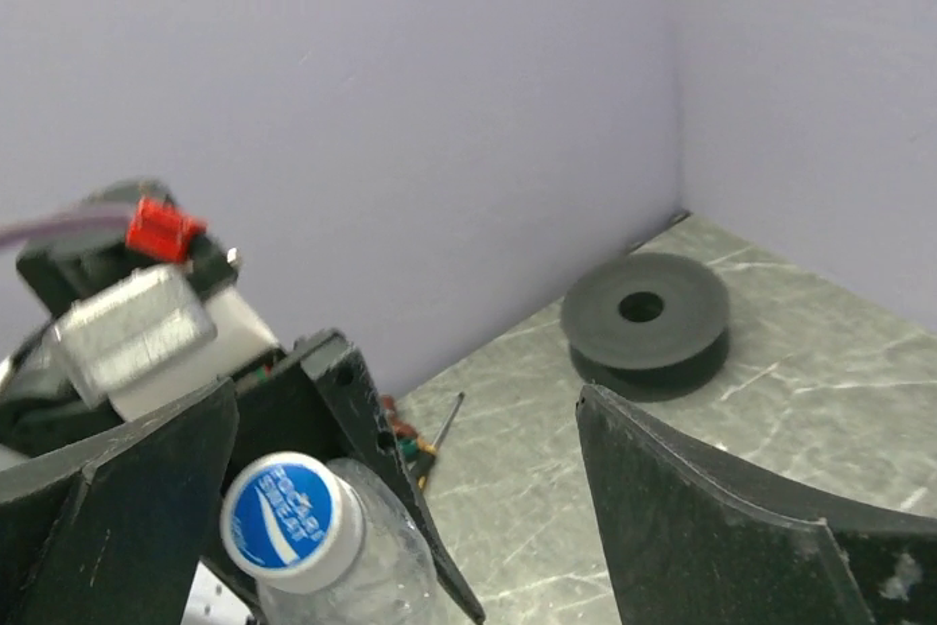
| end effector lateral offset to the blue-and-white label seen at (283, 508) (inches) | left 1.1 |
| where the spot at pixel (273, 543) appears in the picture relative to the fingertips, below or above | below |
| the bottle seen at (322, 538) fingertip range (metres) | 0.039 |
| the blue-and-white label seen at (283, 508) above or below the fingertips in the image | below |
